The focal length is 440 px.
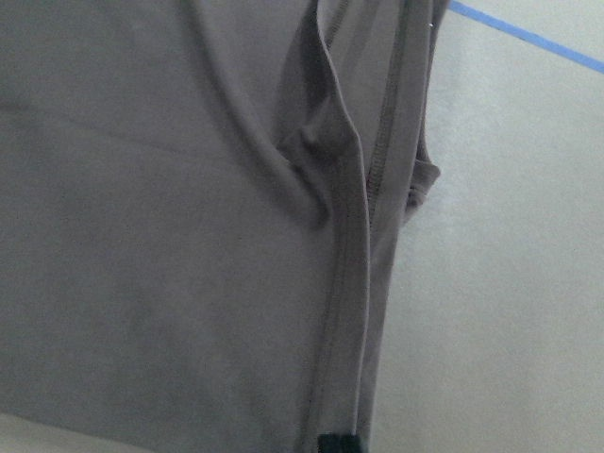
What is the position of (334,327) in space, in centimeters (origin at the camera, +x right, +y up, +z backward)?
(1.4, -4.6, -19.4)

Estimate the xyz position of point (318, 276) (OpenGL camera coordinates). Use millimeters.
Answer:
(7, -25, -208)

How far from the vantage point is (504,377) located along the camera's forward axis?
20.7 cm

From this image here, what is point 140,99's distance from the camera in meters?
0.232

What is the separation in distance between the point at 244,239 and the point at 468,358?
121 millimetres

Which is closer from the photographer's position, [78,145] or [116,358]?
[116,358]

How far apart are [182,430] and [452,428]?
0.117m

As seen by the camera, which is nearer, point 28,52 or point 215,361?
point 215,361

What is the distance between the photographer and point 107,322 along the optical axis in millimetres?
187

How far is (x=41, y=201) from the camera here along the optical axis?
0.201 metres

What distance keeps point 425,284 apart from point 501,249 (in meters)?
0.051

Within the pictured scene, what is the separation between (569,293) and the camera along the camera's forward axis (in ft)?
0.758

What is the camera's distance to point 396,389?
0.197 m

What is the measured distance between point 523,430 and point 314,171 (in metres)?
0.157

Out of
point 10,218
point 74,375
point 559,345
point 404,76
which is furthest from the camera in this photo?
point 404,76

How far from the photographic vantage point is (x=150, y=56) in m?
0.244

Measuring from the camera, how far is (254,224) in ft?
0.705

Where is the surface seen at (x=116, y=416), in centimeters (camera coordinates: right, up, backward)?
(-7.5, -7.7, -17.6)

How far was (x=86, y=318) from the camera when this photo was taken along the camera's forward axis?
0.186 m

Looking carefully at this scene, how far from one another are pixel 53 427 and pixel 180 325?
0.060 metres

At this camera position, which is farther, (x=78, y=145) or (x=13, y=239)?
(x=78, y=145)

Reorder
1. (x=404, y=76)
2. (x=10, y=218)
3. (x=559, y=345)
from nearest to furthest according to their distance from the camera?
(x=10, y=218)
(x=559, y=345)
(x=404, y=76)

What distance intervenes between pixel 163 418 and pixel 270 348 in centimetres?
5.1
